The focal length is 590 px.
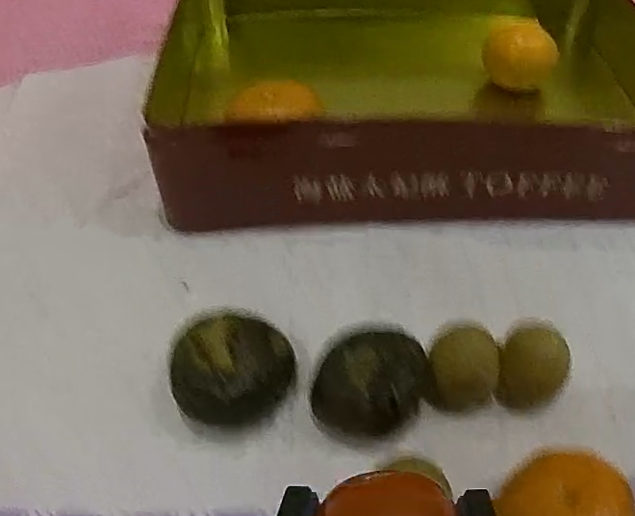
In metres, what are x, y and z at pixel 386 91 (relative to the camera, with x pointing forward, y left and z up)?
(0.293, -0.033, 0.084)

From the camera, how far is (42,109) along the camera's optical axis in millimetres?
298

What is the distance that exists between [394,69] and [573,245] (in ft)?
0.456

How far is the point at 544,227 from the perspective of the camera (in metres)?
0.234

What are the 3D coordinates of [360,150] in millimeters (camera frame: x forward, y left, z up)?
(206, -14, 38)

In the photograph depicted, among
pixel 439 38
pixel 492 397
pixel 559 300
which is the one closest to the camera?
pixel 492 397

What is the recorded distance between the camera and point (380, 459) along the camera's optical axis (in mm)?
174

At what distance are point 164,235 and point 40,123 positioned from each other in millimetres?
121

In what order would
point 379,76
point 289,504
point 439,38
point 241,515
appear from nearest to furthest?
1. point 289,504
2. point 241,515
3. point 379,76
4. point 439,38

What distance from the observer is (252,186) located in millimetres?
217

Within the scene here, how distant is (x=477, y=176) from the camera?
0.216 metres

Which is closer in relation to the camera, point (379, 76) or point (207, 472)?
point (207, 472)

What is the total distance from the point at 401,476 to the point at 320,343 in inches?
3.84

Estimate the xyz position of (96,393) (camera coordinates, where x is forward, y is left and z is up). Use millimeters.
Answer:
(191, 76, -44)

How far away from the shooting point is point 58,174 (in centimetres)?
26.2

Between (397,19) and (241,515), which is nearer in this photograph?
(241,515)

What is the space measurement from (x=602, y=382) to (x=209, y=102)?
0.220 m

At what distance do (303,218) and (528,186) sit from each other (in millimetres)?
88

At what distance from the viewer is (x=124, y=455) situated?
17.7 centimetres

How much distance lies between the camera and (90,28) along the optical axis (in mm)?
354

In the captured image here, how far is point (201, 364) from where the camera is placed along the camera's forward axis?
17.1 centimetres

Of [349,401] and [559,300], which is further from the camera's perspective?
[559,300]

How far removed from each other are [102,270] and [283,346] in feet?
0.291
